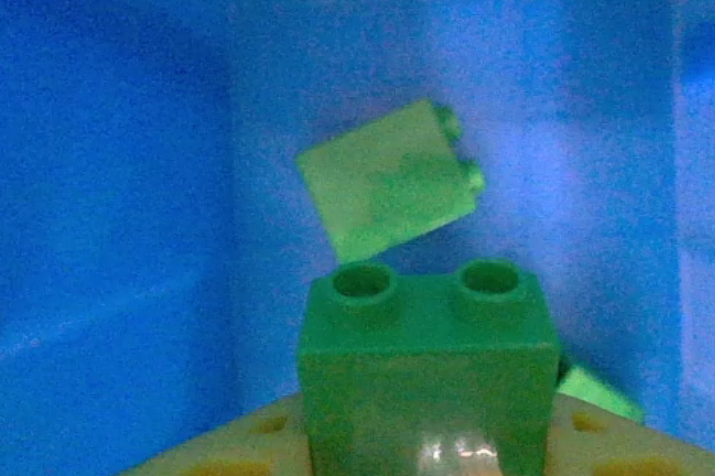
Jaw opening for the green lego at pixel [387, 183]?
about 1.5 inches
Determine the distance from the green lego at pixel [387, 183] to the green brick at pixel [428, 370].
about 3.4 inches
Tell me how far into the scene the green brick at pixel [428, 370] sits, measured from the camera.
about 2.8 inches
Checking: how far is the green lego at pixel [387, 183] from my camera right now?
about 6.0 inches
